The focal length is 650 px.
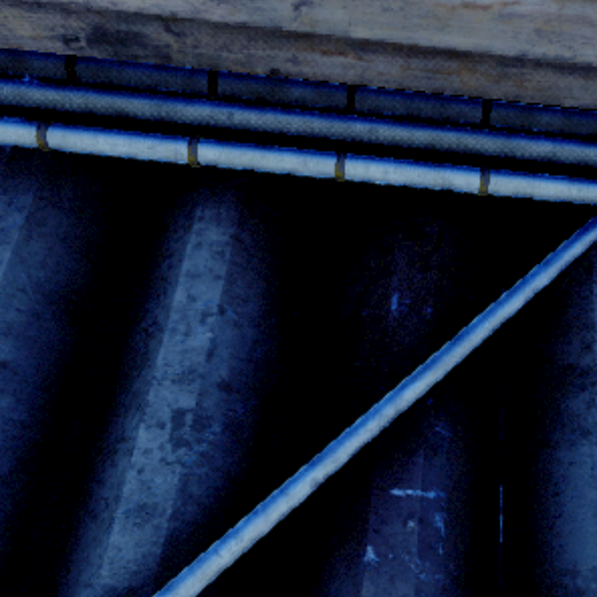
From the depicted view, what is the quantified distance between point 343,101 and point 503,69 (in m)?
0.42

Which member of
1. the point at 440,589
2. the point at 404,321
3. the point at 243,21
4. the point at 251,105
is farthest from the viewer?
the point at 251,105

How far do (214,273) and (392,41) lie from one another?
67 centimetres

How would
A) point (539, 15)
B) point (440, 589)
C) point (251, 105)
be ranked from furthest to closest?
point (251, 105) > point (440, 589) > point (539, 15)

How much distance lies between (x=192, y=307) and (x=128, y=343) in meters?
0.21

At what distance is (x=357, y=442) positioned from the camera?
1.32m

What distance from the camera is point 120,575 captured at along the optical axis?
4.40ft

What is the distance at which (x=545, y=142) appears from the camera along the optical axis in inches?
60.2

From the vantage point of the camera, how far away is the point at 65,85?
1722 mm

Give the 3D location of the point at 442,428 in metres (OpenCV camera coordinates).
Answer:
(0.33, 0.29, 1.43)

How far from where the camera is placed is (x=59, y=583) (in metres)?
1.45

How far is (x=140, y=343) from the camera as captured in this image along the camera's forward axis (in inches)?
64.0

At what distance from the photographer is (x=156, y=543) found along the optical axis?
4.46 ft

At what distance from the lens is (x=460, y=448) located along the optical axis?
1.45 meters

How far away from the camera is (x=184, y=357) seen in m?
1.52

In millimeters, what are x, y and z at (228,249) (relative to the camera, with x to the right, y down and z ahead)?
(-153, -122, 1636)

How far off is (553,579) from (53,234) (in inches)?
56.5

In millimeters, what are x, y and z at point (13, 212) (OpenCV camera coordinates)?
(-664, -210, 1735)

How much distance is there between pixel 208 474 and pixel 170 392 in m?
0.20

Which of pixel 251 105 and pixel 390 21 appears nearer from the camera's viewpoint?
pixel 390 21

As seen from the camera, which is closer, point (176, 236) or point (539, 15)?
point (539, 15)

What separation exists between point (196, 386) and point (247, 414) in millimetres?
138

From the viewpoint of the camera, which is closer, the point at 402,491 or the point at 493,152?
the point at 402,491
